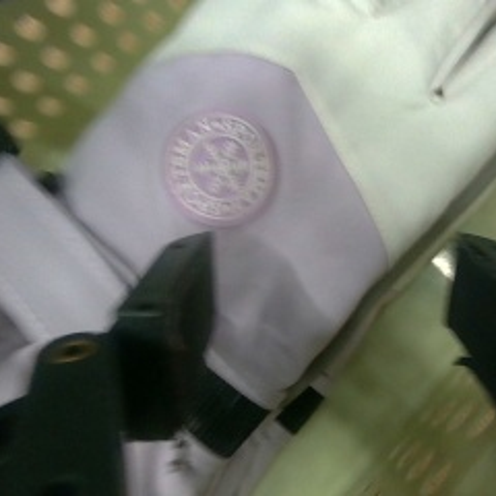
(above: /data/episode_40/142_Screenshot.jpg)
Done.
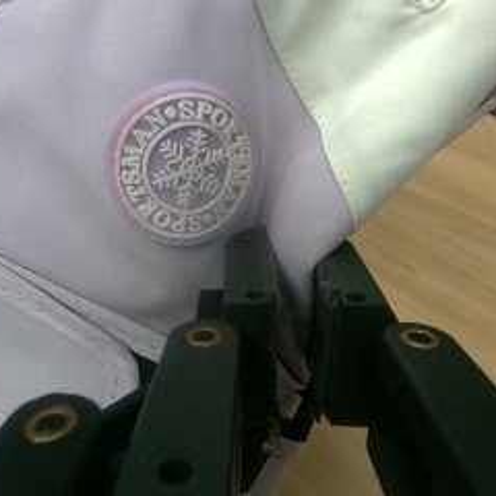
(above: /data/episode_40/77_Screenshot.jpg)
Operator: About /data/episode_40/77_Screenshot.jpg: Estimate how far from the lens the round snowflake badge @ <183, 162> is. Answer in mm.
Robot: Maybe 92 mm.
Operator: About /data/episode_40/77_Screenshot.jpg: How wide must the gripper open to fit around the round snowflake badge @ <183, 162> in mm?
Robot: 29 mm, roughly.
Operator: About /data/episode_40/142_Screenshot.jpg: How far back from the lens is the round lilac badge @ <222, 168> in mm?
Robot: The camera is 101 mm from the round lilac badge @ <222, 168>.
